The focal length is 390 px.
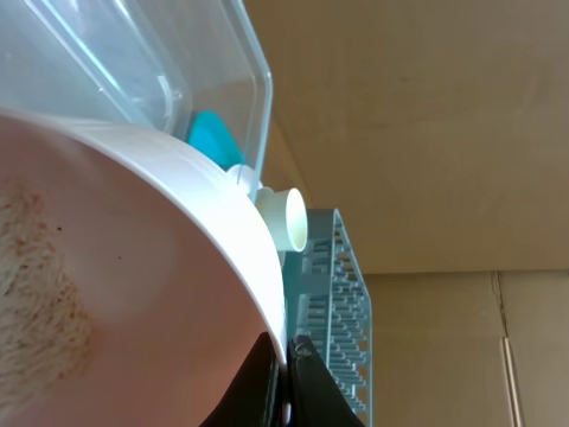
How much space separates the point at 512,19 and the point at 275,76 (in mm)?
354

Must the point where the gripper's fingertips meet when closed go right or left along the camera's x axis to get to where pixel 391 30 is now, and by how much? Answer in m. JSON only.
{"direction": "right", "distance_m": 0.157}

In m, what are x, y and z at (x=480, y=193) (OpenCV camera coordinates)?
(0.424, -0.042, 0.829)

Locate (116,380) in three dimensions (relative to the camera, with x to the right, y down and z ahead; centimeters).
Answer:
(-6.2, 6.2, 14.2)

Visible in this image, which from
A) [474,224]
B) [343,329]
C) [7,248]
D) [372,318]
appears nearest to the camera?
[7,248]

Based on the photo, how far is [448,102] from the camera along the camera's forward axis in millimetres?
650

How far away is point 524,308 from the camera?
3.487ft

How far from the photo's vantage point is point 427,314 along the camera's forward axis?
1.126 metres

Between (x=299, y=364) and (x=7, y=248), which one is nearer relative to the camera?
(x=299, y=364)

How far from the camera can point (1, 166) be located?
0.109 meters

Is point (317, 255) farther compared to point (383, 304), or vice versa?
point (383, 304)

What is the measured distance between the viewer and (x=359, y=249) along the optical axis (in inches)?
42.96

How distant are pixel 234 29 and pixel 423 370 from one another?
104.2 centimetres

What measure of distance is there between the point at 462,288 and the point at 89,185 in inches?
46.80

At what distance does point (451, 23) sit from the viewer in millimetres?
538

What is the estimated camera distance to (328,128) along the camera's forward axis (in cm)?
73.3

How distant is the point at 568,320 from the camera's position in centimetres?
102.2

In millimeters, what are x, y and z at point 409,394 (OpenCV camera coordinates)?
(343, 496, 1049)

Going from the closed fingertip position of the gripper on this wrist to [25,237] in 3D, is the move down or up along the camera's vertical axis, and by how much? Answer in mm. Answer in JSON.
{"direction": "up", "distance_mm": 26}

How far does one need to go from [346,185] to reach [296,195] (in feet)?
1.395

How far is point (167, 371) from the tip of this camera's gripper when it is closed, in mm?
66

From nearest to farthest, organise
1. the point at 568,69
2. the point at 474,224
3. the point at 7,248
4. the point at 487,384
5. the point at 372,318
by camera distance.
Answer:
the point at 7,248 < the point at 568,69 < the point at 474,224 < the point at 487,384 < the point at 372,318

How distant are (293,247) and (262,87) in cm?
18.0

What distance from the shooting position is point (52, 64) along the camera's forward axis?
252mm

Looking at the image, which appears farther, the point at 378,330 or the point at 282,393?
the point at 378,330

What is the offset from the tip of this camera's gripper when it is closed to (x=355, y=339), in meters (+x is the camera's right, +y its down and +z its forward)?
(0.164, 0.259, 0.795)

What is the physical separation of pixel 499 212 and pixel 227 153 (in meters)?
0.687
